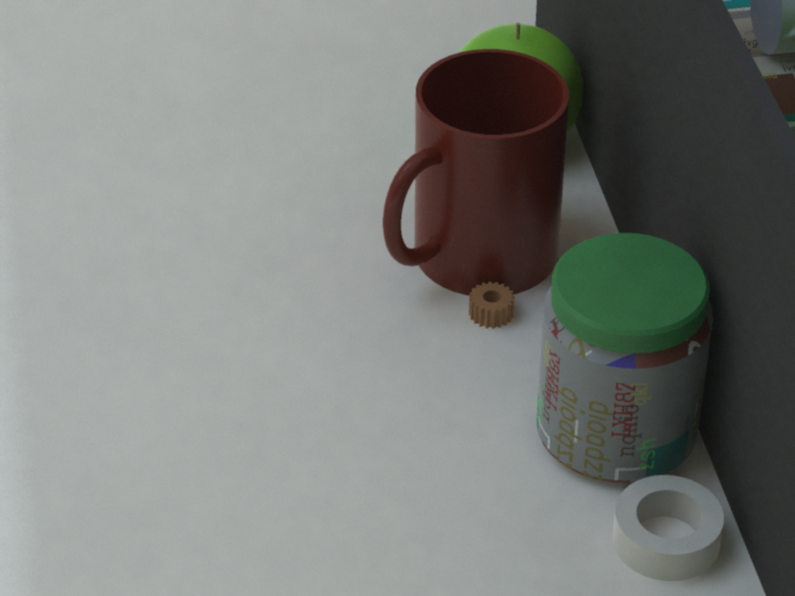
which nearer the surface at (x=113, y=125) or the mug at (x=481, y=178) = the mug at (x=481, y=178)
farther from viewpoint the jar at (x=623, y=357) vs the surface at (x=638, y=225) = the surface at (x=638, y=225)
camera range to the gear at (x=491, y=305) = 1150 mm
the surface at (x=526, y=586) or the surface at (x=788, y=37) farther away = the surface at (x=788, y=37)
